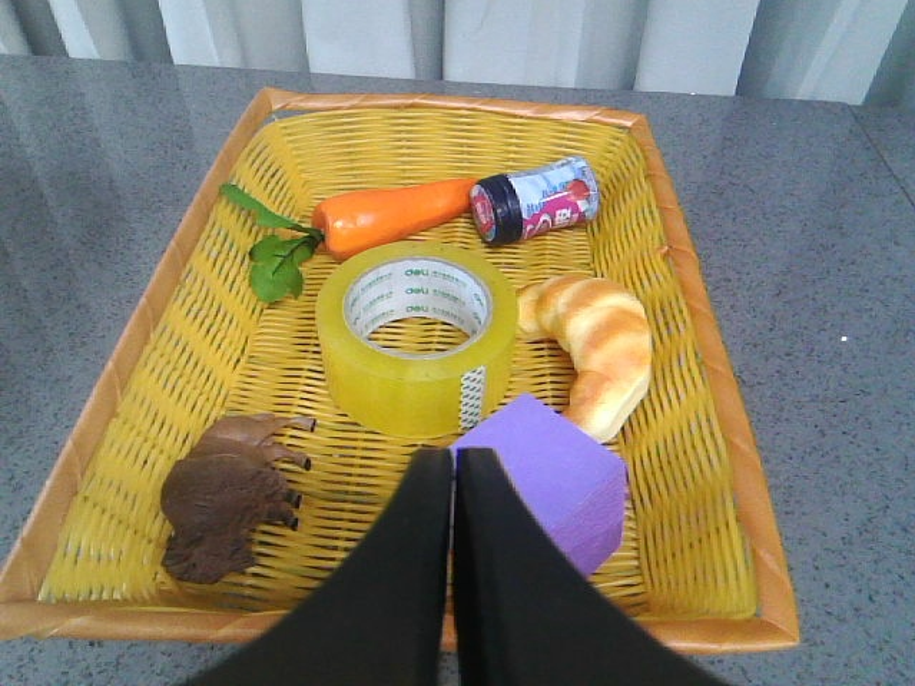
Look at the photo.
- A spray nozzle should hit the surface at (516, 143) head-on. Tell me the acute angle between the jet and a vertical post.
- 67 degrees
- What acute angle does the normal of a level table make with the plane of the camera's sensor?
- 48 degrees
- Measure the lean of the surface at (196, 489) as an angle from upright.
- 80 degrees
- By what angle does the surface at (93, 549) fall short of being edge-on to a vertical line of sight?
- 25 degrees
